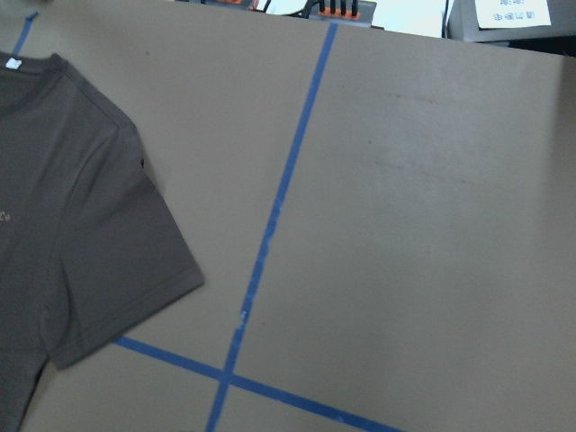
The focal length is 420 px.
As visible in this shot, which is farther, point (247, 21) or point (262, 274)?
point (247, 21)

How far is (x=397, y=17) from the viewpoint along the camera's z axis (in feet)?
1.834

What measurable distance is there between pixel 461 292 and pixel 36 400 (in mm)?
429

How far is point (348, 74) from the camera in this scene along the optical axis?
1.507 feet

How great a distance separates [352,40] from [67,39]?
1.190ft

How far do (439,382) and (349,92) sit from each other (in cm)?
30.2

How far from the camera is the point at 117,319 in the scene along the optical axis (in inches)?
16.75

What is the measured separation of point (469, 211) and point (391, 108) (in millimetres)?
134

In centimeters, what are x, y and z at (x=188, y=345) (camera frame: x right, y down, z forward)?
(-9.8, 12.8, 40.7)

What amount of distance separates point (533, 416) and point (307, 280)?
0.731 feet

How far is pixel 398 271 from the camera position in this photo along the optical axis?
39.6 centimetres

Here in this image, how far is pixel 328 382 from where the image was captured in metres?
0.379

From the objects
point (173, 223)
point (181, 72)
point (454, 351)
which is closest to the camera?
point (454, 351)

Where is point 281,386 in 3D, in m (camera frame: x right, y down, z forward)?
(-0.007, 0.159, 0.384)

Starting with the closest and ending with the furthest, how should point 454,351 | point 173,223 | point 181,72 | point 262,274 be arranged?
point 454,351, point 262,274, point 173,223, point 181,72

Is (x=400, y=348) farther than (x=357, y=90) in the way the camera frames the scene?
No

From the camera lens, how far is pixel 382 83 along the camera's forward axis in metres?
0.451

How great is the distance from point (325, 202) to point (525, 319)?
0.687ft

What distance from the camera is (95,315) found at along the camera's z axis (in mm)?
430

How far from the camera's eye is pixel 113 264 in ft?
1.451

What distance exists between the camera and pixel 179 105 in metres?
0.482

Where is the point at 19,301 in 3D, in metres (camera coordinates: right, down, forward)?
(-0.290, 0.093, 0.447)

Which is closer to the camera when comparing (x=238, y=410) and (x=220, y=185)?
(x=238, y=410)
